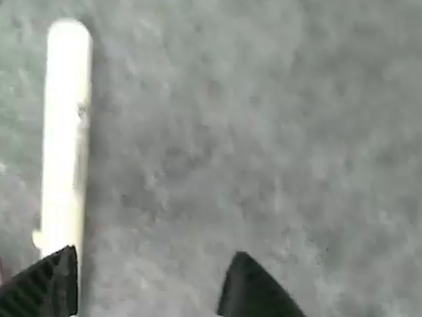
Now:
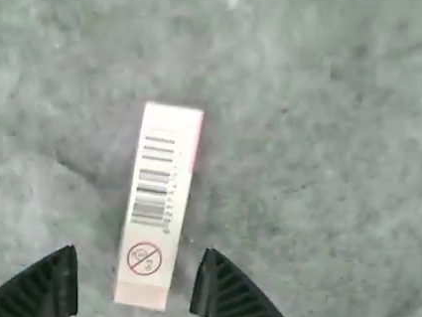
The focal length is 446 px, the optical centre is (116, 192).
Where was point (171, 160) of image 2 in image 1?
out of view
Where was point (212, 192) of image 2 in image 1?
out of view
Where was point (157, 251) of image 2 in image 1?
out of view
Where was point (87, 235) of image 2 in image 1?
out of view
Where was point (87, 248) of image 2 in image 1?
out of view
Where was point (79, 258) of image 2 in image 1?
out of view
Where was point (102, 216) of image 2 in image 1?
out of view
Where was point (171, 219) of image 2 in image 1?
out of view
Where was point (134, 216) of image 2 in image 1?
out of view
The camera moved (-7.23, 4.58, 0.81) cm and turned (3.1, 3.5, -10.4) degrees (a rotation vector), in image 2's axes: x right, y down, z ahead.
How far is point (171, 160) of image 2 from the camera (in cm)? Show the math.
Match in image 1: out of view, so can't triangulate
Estimated depth ≈ 12.1 cm
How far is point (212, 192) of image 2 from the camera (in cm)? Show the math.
Match in image 1: out of view, so can't triangulate
Estimated depth ≈ 14.0 cm
